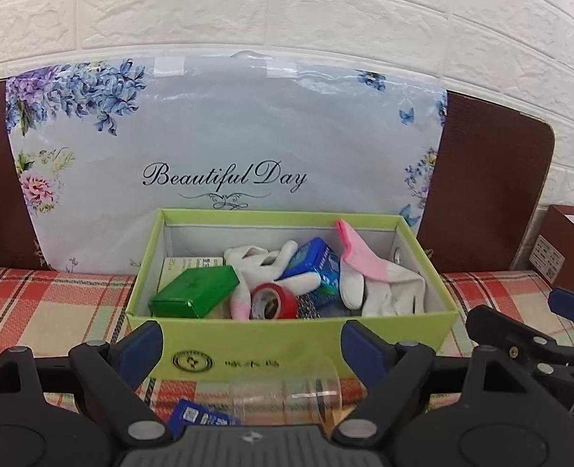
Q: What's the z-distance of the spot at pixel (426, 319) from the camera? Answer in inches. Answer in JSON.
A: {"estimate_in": 11.0}
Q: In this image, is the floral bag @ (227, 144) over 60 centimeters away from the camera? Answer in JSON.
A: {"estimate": false}
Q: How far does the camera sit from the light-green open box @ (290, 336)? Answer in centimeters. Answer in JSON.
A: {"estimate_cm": 27.0}
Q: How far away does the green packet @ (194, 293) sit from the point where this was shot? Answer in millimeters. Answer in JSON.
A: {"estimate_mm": 285}
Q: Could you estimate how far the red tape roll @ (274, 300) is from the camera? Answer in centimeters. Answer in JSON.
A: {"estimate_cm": 33.8}
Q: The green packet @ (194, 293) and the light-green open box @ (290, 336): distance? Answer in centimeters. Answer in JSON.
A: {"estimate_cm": 8.6}
